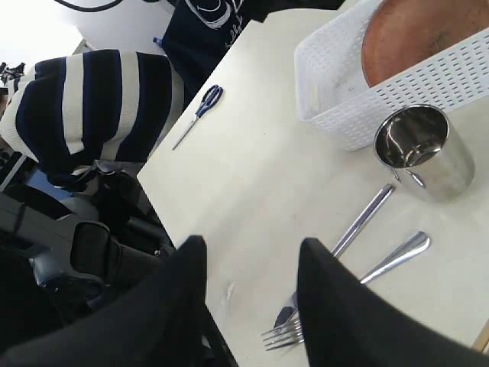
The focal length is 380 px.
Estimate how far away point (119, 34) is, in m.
2.913
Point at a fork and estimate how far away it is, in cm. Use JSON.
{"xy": [287, 334], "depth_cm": 41.9}
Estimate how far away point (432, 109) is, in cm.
34.0
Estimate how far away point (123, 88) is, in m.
1.152
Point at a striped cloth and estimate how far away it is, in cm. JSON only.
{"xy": [105, 105], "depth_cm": 115.4}
